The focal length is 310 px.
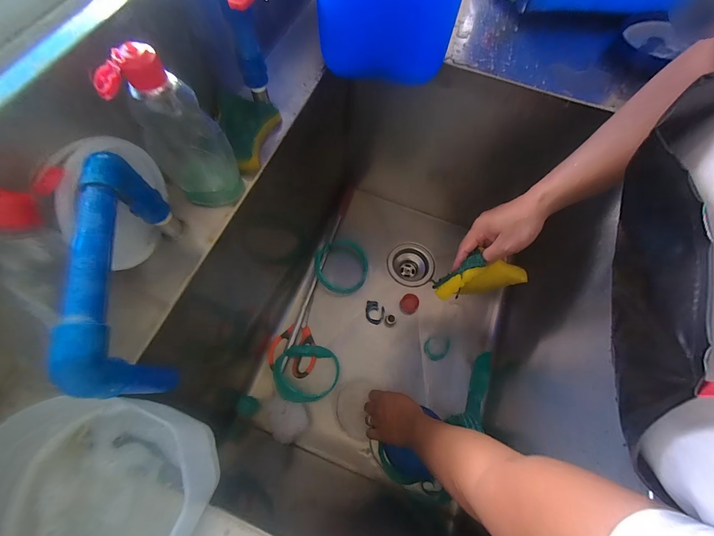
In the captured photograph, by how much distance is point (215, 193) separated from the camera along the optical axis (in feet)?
1.105

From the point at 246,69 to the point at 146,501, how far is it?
419 millimetres

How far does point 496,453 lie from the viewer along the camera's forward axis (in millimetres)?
307

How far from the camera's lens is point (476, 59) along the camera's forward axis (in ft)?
1.548

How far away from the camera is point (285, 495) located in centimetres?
54.3

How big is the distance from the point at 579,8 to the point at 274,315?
0.773m

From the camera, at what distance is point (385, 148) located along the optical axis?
715 millimetres

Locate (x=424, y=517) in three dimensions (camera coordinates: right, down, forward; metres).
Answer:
(0.118, 0.436, 0.541)

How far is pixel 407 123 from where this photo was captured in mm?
658

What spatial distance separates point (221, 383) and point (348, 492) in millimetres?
312

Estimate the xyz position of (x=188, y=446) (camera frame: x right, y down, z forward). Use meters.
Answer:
(-0.133, 0.140, 0.244)

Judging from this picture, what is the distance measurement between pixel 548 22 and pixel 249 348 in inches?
30.61

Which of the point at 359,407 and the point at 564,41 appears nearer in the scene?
the point at 564,41

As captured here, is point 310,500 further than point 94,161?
Yes

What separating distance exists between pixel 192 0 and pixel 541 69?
0.476 meters

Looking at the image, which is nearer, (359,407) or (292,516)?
(292,516)

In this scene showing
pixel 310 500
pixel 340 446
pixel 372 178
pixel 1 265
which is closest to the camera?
pixel 1 265

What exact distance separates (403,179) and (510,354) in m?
0.456

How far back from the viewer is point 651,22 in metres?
0.485

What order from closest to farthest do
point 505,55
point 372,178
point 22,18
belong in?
point 22,18 < point 505,55 < point 372,178

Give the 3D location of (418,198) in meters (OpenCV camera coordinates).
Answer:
(0.155, -0.175, 0.779)

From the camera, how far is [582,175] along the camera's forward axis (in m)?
0.364

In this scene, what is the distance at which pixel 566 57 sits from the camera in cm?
48.1
